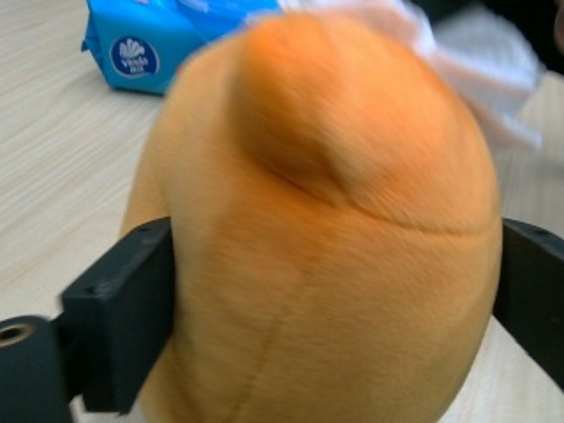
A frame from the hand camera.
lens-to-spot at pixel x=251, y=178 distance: 6 centimeters
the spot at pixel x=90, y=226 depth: 21 centimeters
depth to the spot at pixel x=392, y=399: 6 centimeters
